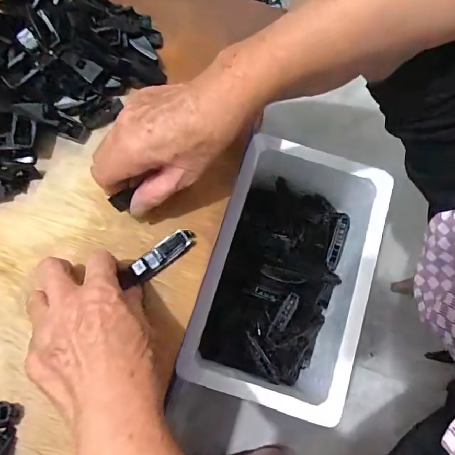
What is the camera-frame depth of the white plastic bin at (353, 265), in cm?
51.1
